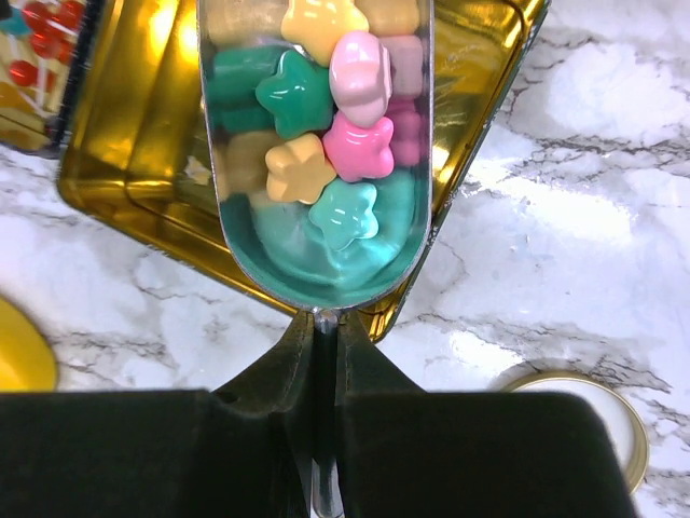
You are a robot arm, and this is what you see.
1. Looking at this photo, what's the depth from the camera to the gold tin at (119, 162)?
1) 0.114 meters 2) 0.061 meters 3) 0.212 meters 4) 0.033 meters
3
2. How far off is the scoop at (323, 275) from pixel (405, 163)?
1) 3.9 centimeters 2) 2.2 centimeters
1
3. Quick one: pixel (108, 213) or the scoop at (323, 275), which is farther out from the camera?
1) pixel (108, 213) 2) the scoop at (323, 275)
1
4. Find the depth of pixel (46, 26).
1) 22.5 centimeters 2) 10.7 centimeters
1
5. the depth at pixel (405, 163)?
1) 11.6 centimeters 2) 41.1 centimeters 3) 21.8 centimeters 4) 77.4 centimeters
1
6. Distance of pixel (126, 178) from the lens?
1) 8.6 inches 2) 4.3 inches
1
